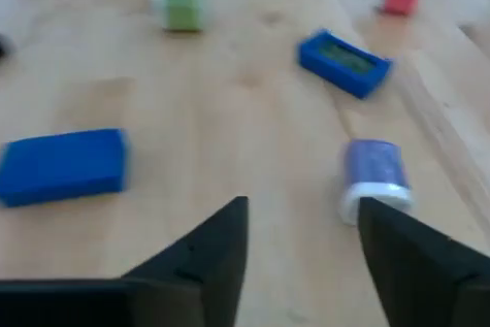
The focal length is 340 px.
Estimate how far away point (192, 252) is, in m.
0.069
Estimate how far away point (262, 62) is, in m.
0.258
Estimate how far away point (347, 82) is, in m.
0.232
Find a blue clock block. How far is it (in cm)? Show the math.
Pixel: (344, 64)
Opposite edges: (299, 44), (381, 82)
Span in the image = sqrt((381 - 299)**2 + (82 - 44)**2) = 90 px
Actual span ~ 6.5 cm
Distance from the camera = focal length * actual span / span in the image = 340 * 6.5 / 90 = 24.6 cm
